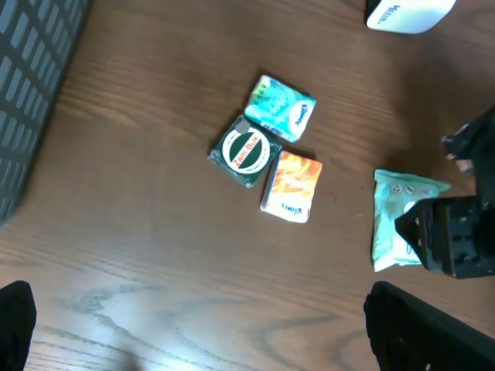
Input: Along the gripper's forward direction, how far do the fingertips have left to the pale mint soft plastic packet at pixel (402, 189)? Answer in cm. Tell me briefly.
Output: Close to 30.3 centimetres.
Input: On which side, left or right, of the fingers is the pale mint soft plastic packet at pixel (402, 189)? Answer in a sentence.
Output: I'm going with right.
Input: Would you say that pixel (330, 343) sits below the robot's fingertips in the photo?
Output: Yes.
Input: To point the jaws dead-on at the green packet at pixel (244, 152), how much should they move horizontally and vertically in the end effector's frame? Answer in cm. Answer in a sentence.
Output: To line the gripper up with the green packet at pixel (244, 152) in its own frame, it should move 5.5 centimetres to the right and 7.4 centimetres down.
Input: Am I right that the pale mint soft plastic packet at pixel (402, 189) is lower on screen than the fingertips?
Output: No.
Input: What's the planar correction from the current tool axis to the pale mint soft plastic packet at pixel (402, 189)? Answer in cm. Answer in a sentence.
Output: Move the gripper 25.3 centimetres to the right and 12.2 centimetres down.
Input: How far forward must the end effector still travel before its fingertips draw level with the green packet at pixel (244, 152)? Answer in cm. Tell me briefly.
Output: 30.3 centimetres along the approach axis.
